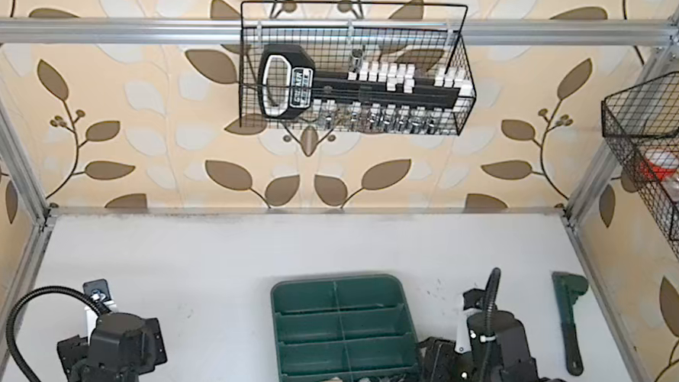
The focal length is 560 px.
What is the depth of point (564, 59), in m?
0.990
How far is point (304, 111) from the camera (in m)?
0.888
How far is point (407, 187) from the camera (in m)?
1.211
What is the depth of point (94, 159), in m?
1.151
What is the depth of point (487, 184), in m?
1.194
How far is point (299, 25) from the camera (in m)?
0.914
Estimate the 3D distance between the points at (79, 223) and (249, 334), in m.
0.470
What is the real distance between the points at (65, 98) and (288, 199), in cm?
49.4
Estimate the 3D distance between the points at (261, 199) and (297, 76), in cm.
42.9
